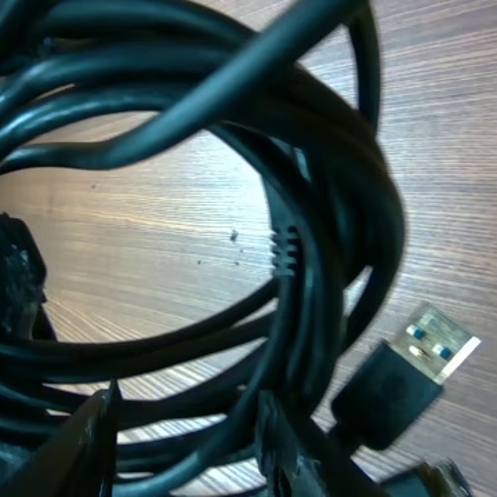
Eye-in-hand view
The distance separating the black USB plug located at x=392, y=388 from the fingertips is 0.045 meters.
